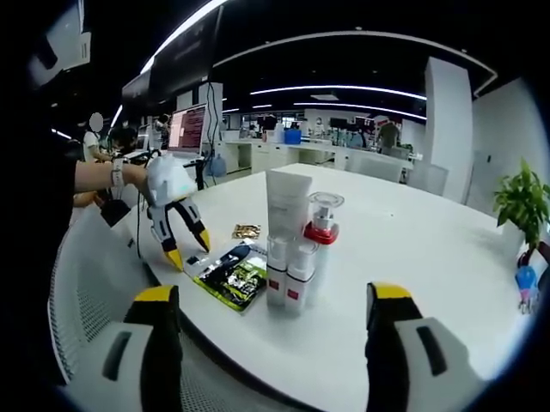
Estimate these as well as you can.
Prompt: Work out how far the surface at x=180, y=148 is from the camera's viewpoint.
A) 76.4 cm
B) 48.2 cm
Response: A)

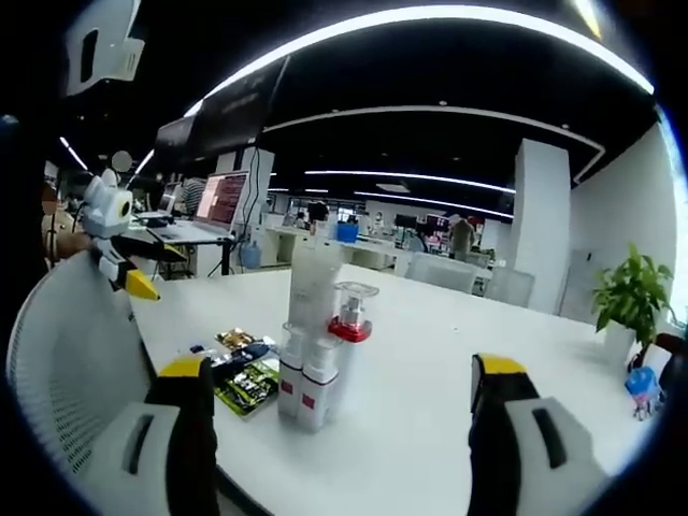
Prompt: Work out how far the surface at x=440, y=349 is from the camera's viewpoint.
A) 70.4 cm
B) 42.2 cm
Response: B)

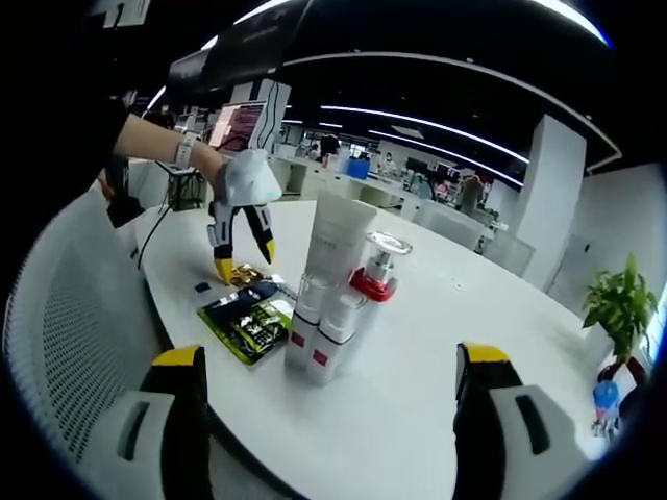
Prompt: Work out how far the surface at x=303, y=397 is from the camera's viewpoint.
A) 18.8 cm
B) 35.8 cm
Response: A)

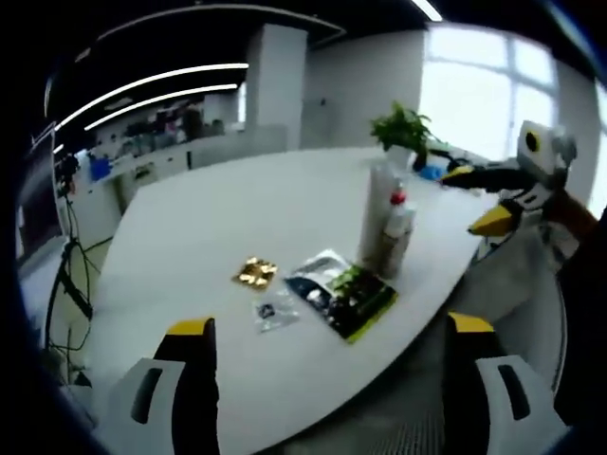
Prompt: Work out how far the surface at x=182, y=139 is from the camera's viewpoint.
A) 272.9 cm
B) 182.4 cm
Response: A)

